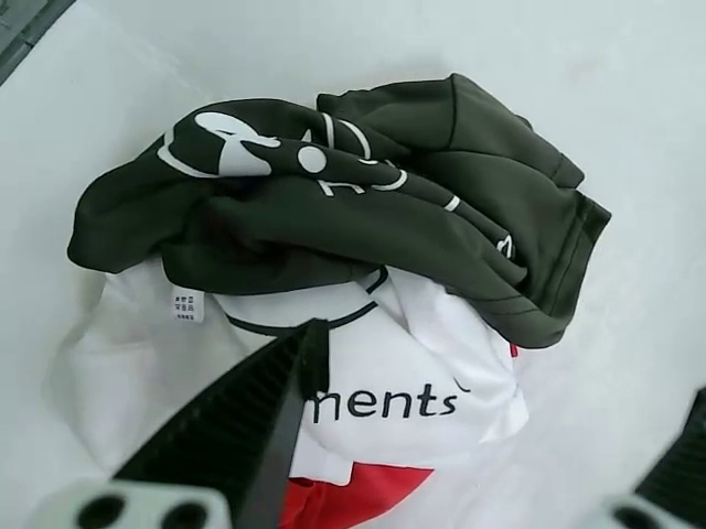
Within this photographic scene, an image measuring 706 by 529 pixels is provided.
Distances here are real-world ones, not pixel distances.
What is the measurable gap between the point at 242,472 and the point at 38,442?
0.291 m

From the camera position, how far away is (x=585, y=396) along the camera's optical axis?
285 millimetres

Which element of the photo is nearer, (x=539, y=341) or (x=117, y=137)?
(x=539, y=341)

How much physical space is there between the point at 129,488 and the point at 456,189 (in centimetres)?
20.0

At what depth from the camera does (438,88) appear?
26.3 centimetres

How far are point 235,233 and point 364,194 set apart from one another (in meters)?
0.052

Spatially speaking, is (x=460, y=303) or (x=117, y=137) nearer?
(x=460, y=303)

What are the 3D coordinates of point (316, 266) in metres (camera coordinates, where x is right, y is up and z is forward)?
(-0.014, -0.001, 0.184)

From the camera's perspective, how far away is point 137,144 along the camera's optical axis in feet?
1.063

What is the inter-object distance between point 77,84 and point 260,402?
32.1 centimetres

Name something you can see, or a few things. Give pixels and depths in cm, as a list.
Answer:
- white shirt (419, 376): 19.7 cm
- dark shirt (441, 198): 21.1 cm

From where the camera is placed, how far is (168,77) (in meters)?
0.329

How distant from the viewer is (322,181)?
200mm

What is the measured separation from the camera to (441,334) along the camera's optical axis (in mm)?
195

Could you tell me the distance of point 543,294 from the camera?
0.271m

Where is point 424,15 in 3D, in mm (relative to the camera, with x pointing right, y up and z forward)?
(46, 160, 322)

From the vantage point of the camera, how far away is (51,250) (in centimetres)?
31.9

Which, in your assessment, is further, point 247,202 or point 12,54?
point 12,54
